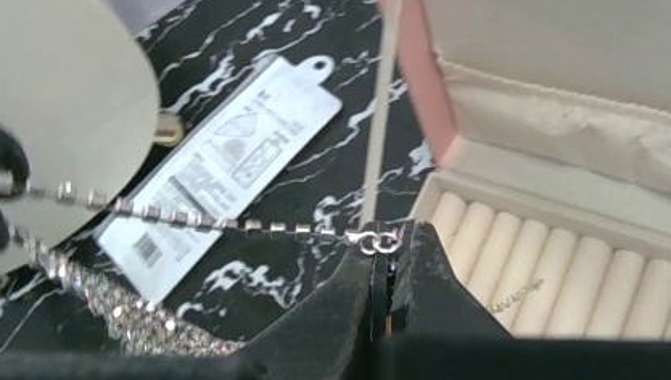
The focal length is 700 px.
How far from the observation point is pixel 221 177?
466 millimetres

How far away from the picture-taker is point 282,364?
77 millimetres

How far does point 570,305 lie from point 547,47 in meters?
0.10

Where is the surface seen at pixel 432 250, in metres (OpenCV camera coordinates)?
(0.017, 0.011, 0.123)

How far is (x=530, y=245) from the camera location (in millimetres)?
293

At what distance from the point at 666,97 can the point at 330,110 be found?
25.9 centimetres

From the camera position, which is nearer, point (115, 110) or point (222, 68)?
point (115, 110)

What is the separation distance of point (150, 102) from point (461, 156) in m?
0.22

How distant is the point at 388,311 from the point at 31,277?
46.5cm

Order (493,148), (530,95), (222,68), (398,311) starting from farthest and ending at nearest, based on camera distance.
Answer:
(222,68) → (493,148) → (530,95) → (398,311)

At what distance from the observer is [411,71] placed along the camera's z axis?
275 millimetres

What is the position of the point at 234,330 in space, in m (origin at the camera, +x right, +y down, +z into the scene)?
(-0.057, 0.081, 0.421)

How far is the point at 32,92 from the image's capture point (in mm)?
405

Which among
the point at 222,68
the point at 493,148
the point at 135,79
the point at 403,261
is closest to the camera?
the point at 403,261

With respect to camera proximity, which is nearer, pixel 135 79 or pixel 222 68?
pixel 135 79

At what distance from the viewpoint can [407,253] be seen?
0.399 feet

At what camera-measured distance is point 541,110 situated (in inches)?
10.34

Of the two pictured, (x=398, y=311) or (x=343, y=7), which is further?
(x=343, y=7)

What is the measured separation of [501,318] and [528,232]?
0.04 metres

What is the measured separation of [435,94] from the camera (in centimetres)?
29.2

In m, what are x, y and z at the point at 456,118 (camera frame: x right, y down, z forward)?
(0.054, -0.032, 0.308)

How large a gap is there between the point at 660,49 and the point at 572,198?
3.34 inches

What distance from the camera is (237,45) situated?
53.0cm
